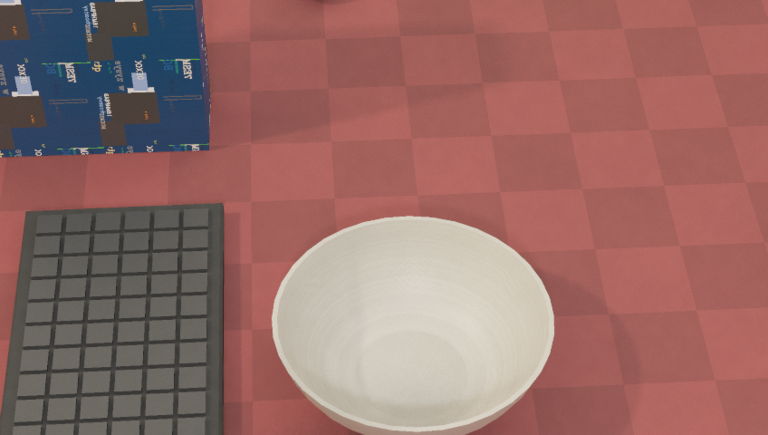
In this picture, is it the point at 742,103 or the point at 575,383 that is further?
the point at 742,103

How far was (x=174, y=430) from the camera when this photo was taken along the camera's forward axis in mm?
931

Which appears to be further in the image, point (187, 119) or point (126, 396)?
point (187, 119)

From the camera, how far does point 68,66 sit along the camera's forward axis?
1.054 metres

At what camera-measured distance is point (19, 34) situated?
1.033m

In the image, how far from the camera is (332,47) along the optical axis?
3.920ft

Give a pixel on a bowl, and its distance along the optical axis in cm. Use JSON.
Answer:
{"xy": [413, 326], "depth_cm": 99.9}

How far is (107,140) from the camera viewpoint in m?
1.103

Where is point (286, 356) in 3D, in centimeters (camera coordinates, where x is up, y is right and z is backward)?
(-8.0, -5.6, -92.5)

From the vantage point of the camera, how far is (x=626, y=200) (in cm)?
108.5

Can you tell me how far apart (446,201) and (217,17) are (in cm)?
25.9

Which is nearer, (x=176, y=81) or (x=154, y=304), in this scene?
(x=154, y=304)

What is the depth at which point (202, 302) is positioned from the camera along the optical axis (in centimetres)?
99.6

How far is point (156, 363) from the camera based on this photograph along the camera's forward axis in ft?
3.154

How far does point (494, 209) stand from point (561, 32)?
198 millimetres

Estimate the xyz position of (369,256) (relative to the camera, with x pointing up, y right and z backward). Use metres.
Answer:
(-0.025, -0.009, -0.997)

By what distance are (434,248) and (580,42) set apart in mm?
278

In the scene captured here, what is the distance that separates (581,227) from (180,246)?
0.871 feet
